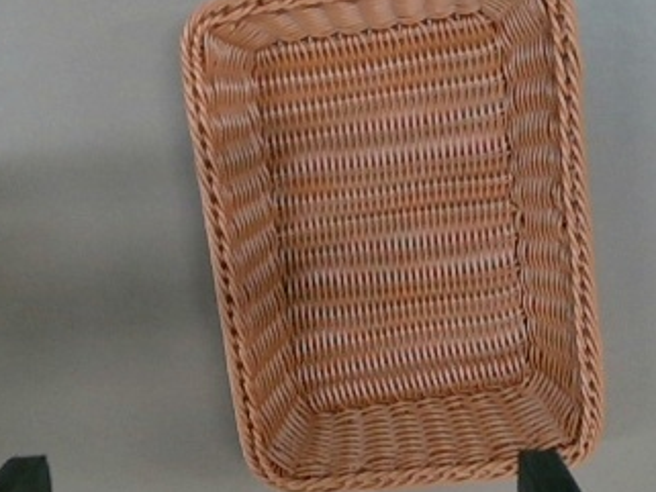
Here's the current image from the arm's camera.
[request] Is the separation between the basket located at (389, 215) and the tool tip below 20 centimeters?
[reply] No
